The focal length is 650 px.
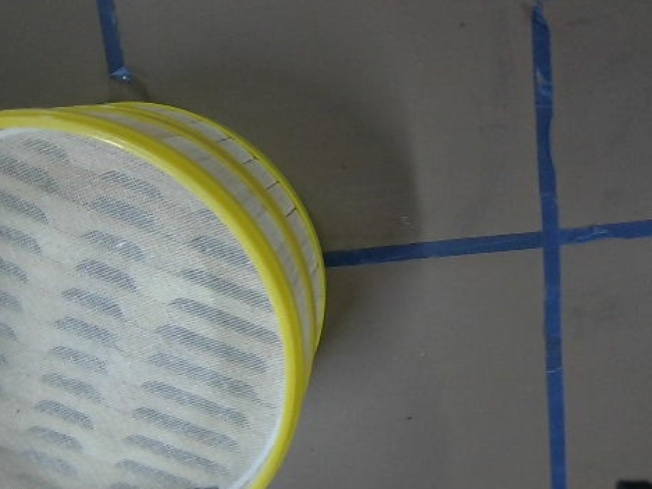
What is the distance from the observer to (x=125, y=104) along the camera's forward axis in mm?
368

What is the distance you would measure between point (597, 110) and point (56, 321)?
31.0cm

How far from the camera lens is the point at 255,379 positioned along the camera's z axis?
323 millimetres

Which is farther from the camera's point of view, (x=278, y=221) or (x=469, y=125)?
(x=469, y=125)

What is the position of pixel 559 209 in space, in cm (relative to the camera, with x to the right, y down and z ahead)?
(13.6, -2.1, 37.2)

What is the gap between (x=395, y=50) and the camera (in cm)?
36.7

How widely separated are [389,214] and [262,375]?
0.13 m

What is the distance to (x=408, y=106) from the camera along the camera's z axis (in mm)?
372

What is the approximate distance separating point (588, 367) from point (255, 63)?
271 millimetres

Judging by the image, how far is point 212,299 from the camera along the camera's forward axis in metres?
0.32

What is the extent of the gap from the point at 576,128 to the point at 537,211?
0.05m

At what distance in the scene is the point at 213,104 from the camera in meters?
0.39

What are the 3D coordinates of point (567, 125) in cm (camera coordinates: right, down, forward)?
(13.7, -6.8, 36.2)

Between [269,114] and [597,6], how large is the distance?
19.2cm

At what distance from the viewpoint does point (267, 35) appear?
0.37m

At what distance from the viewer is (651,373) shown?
0.38m

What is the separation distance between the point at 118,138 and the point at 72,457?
0.18 meters

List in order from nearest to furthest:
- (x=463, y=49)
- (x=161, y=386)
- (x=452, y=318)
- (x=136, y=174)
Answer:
(x=136, y=174) < (x=161, y=386) < (x=463, y=49) < (x=452, y=318)

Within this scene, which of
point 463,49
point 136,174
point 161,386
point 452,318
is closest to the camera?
point 136,174

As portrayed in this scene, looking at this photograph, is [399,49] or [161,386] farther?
[399,49]

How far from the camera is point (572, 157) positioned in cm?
36.5

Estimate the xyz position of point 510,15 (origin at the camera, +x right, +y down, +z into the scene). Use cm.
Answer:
(10.2, -12.6, 35.6)
